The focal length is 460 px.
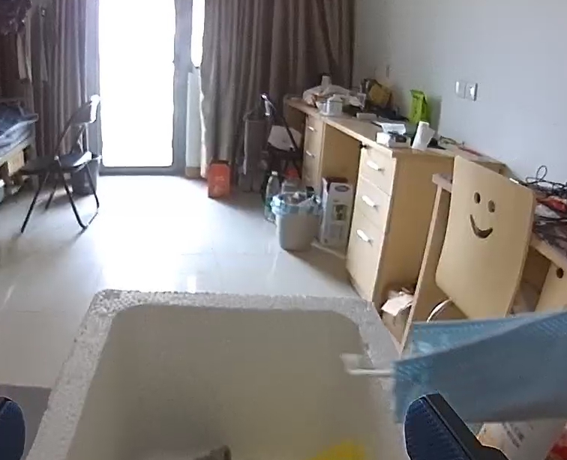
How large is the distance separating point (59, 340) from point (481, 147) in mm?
2008

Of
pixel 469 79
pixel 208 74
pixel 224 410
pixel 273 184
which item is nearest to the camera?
pixel 224 410

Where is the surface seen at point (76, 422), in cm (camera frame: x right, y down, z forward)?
(-8.3, 7.9, 16.3)

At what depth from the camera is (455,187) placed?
1285mm

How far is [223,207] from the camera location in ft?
10.236

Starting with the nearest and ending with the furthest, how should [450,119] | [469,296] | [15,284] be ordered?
1. [469,296]
2. [15,284]
3. [450,119]

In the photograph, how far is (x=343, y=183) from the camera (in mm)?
2515

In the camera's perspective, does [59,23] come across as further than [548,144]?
Yes

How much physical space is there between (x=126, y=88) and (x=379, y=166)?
7.767ft

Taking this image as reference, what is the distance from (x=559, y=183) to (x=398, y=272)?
0.782 m

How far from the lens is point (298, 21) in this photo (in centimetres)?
336.4

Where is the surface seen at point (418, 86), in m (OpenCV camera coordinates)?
(0.819, -0.850, 2.581)

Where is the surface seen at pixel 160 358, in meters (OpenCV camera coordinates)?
(-0.073, 0.077, 0.262)

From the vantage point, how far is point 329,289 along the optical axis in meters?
2.200

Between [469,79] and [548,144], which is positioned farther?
[469,79]

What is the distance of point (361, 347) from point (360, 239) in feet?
6.160

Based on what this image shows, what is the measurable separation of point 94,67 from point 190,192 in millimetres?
1248

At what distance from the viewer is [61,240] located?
7.804 feet

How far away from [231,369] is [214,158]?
3.341m

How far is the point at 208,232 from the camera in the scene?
106.47 inches

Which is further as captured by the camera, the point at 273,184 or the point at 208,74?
the point at 208,74

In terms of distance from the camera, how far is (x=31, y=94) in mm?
2908

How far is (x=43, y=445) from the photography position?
148mm
